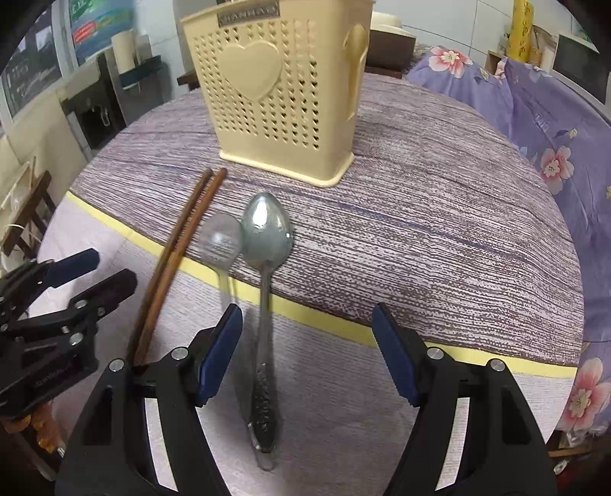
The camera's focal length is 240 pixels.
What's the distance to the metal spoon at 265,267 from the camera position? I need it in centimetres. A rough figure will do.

15 centimeters.

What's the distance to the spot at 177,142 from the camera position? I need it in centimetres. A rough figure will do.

26 centimeters.

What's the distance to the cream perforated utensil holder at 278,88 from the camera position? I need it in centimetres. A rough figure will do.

14 centimeters.

